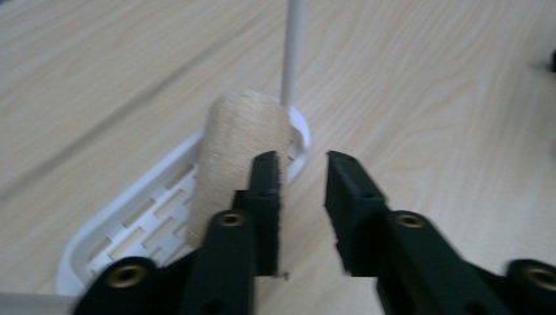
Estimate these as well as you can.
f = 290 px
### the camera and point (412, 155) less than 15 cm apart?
no

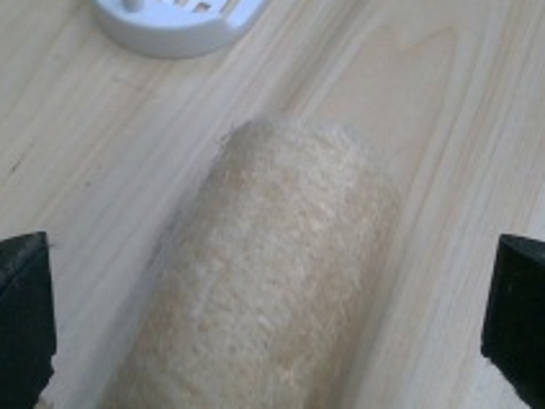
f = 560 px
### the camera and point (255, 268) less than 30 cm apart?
yes

